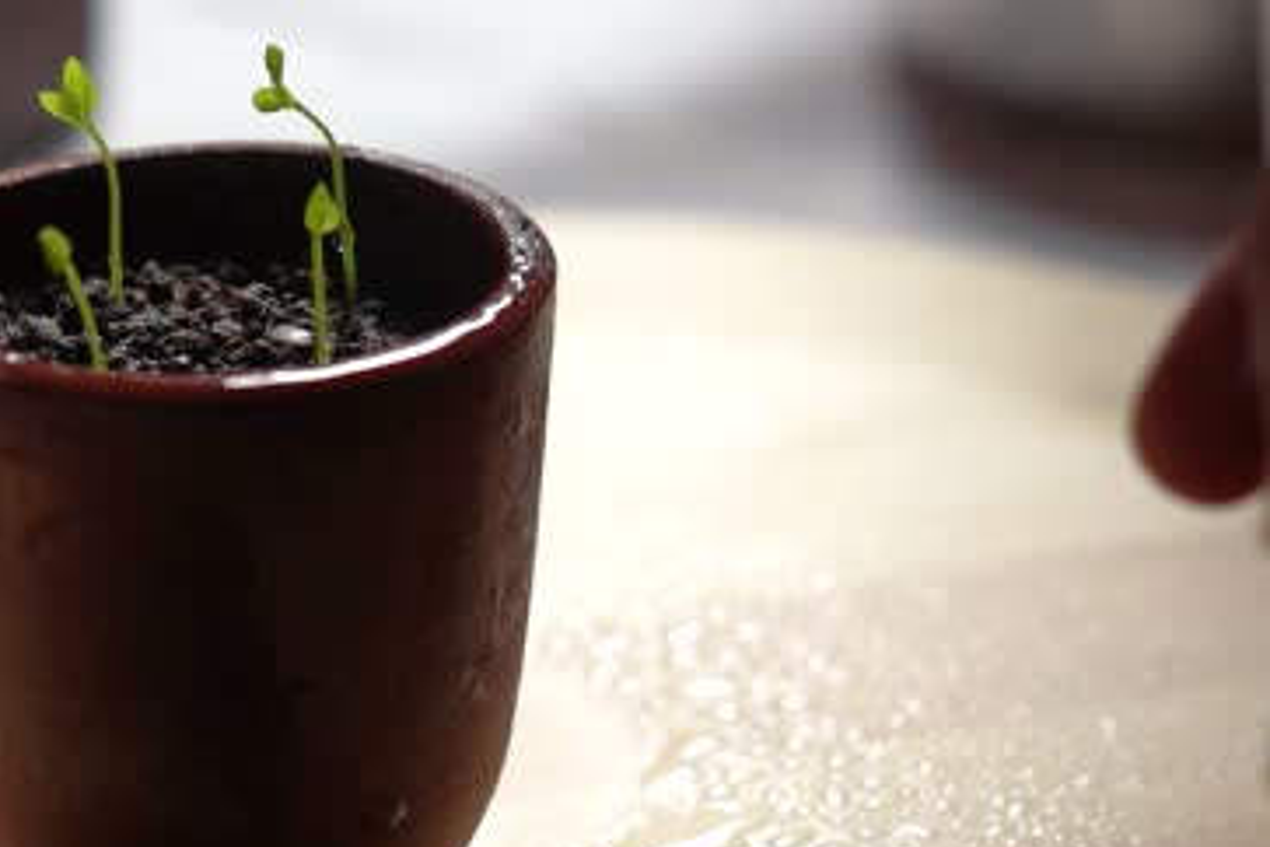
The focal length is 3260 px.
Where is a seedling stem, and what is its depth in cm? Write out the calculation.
Location: (82, 120)
Endpoints: (68, 57), (120, 302)
Apparent size = √((120 − 68)² + (302 − 57)²) = 250 px
Physical size ≈ 2.4 cm
Depth = focal length × physical size ÷ apparent size = 3260 × 2.4 ÷ 250 = 31.3 cm
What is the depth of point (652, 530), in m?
0.395
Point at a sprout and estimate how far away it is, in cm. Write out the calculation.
Location: (334, 155)
Endpoints: (267, 47), (358, 299)
Apparent size = √((358 − 267)² + (299 − 47)²) = 268 px
Physical size ≈ 2.5 cm
Depth = focal length × physical size ÷ apparent size = 3260 × 2.5 ÷ 268 = 30.4 cm
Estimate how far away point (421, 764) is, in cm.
30.4
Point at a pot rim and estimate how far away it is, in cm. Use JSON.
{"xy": [29, 372], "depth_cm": 27.9}
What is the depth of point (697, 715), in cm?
35.9
